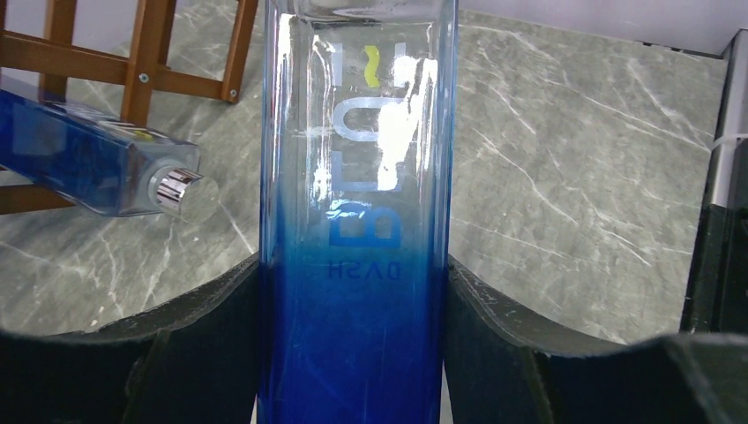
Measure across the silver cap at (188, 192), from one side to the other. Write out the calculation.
Physical span: about 3.0 cm
Opposite edges: (179, 217), (195, 173)
Span in pixels = sqrt((195 - 179)^2 + (217 - 173)^2) = 47 px
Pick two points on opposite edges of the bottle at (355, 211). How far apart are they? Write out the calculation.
Physical span: about 5.9 cm
Opposite edges: (260, 209), (448, 214)
Span in pixels = sqrt((448 - 260)^2 + (214 - 209)^2) = 188 px
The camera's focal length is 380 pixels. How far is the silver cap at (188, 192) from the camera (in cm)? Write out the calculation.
Depth = focal length * physical span / span in pixels = 380 * 3.0 / 47 = 24.3 cm
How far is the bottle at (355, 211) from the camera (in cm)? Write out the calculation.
Depth = focal length * physical span / span in pixels = 380 * 5.9 / 188 = 11.9 cm
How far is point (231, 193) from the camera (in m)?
0.351
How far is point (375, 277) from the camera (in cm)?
11.3
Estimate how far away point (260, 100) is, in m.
0.430
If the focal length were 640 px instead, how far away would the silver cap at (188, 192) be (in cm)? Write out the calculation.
Depth = focal length * physical span / span in pixels = 640 * 3.0 / 47 = 40.9 cm
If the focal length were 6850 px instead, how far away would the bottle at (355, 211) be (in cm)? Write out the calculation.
Depth = focal length * physical span / span in pixels = 6850 * 5.9 / 188 = 215.0 cm
